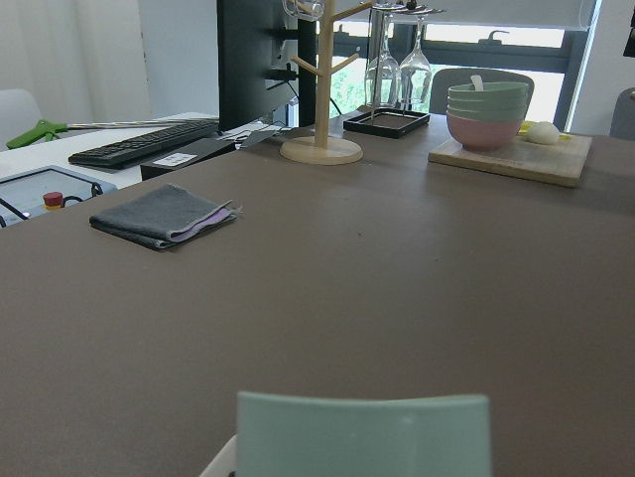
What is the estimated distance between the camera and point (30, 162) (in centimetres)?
106.4

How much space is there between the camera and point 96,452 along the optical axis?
0.859 ft

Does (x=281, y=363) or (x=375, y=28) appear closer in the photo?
(x=281, y=363)

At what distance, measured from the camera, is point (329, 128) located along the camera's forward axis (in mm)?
1021

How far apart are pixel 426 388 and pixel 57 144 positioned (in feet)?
4.00

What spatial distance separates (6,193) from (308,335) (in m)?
0.71

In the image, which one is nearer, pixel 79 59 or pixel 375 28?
pixel 375 28

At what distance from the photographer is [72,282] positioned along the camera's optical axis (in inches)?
16.63

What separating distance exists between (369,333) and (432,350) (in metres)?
0.05

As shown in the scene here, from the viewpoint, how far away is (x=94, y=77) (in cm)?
237.5

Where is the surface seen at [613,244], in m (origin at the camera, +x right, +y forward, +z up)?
(0.340, 0.530, -0.004)

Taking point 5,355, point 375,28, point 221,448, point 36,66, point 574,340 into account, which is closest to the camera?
point 221,448

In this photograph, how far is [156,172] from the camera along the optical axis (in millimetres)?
853

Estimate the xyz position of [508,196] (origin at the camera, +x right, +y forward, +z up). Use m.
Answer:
(0.274, 0.666, 0.065)

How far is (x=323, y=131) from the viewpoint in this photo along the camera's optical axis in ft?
2.67

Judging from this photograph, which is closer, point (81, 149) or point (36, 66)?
point (81, 149)

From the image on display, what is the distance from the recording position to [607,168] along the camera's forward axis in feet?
2.65

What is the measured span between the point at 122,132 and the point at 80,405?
1.23 meters

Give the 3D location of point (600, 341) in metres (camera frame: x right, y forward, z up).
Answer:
(0.226, 0.369, -0.080)

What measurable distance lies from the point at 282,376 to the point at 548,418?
0.18 metres

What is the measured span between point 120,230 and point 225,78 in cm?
39.2

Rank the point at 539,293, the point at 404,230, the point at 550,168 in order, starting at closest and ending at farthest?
the point at 539,293, the point at 404,230, the point at 550,168

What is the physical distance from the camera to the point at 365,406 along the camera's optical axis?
19.3 centimetres
